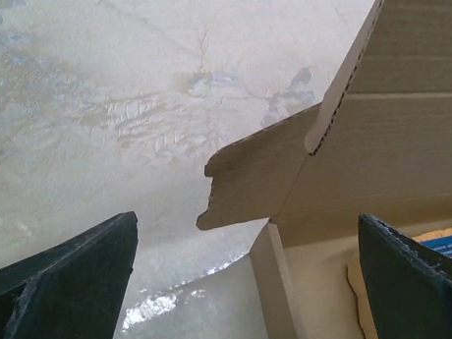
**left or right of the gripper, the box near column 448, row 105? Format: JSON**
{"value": "right"}

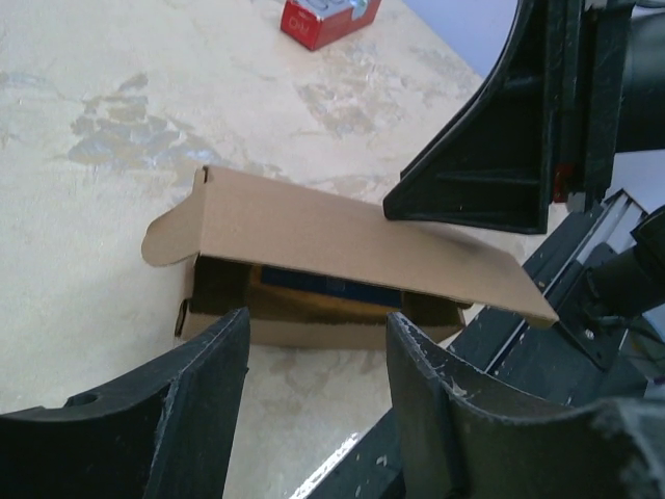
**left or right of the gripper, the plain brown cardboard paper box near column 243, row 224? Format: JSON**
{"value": "left"}

